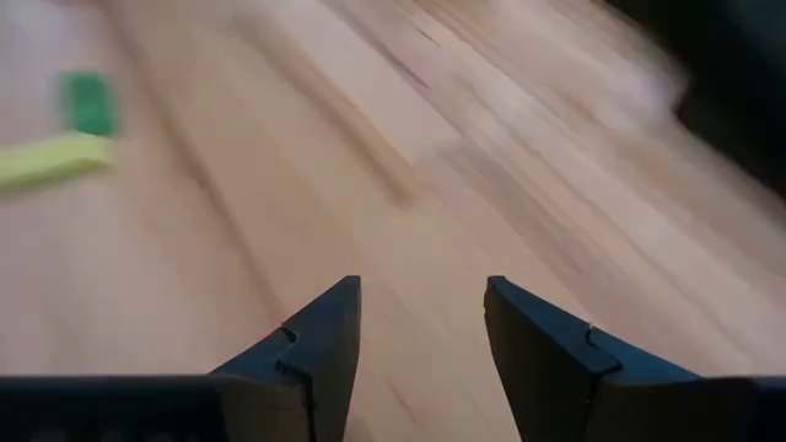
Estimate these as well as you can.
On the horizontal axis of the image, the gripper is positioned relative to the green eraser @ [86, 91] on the right.
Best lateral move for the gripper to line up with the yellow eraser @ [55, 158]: left.
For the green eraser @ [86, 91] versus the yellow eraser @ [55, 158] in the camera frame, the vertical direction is up.
